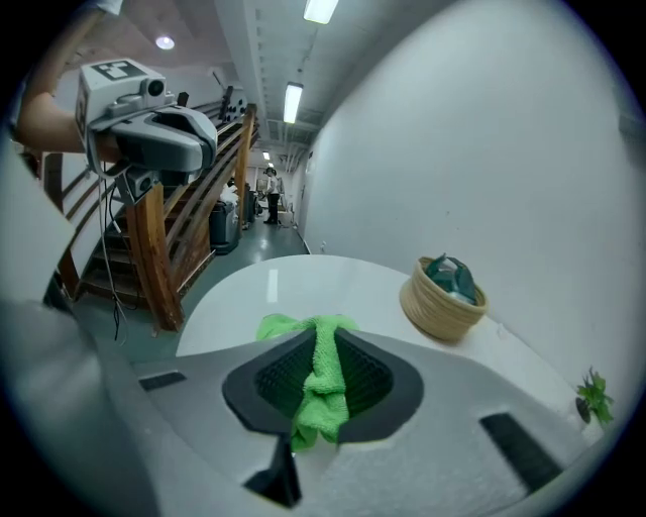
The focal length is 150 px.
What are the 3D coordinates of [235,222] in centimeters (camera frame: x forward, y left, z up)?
(202.5, 131.0, 47.7)

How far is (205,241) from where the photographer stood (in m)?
1.491

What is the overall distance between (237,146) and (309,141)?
7.399ft

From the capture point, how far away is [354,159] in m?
1.102

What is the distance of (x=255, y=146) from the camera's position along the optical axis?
3470mm

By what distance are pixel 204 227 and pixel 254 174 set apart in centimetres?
317.4

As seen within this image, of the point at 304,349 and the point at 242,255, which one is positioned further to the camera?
the point at 242,255

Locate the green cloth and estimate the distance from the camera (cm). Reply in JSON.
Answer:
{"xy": [321, 376], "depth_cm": 8.1}

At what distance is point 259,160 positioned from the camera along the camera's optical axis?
3696 mm

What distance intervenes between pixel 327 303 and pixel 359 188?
3.195ft

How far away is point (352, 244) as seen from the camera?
1070 millimetres

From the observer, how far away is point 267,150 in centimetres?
361.5

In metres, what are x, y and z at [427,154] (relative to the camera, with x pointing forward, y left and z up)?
(0.480, -0.416, 0.406)

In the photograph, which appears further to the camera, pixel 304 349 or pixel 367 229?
pixel 367 229

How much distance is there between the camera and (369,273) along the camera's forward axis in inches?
16.20

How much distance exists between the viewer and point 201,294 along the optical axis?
1.119m

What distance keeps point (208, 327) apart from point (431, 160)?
0.799m

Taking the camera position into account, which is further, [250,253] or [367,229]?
[250,253]
